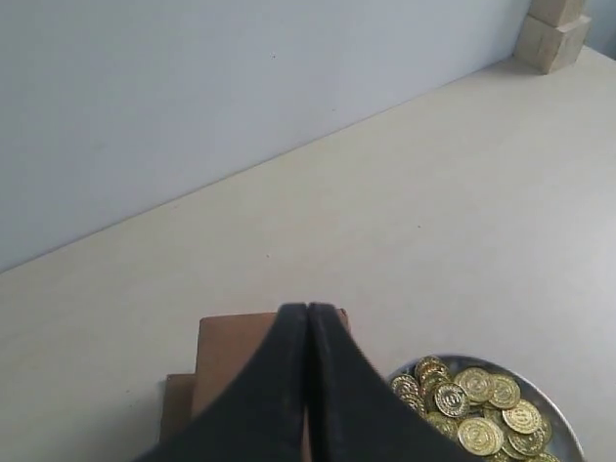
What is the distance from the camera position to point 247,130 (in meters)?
0.664

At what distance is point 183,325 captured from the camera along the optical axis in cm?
55.5

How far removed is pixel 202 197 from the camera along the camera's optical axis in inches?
26.86

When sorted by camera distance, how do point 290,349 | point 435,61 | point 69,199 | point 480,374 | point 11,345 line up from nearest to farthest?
1. point 290,349
2. point 480,374
3. point 11,345
4. point 69,199
5. point 435,61

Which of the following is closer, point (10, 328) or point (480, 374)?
point (480, 374)

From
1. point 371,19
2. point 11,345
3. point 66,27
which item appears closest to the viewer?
point 66,27

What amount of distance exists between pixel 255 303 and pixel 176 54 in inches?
11.64

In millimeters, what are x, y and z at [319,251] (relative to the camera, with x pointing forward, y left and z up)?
(617, -14, -26)

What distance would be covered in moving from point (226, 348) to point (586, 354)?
15.02 inches

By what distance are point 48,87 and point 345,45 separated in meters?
0.371

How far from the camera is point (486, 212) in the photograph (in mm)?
653

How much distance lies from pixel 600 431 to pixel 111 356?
50.1 cm

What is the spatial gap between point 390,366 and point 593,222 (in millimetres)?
346

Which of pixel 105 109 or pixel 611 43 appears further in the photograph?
pixel 611 43

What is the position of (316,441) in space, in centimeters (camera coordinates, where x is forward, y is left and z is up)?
(9.0, -0.2, -3.8)

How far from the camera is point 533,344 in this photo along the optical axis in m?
0.531

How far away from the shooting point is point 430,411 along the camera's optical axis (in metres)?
0.478

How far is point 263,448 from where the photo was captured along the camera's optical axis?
63mm

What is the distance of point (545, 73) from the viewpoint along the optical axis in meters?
0.859

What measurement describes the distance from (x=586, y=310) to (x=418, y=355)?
203 millimetres

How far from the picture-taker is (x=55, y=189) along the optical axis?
22.38 inches

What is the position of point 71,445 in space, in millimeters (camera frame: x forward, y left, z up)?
(477, 227, -207)

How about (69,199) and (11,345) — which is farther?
(69,199)
